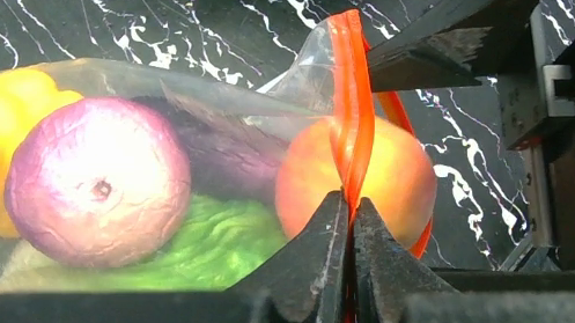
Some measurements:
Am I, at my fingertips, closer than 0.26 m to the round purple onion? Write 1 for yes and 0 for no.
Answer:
1
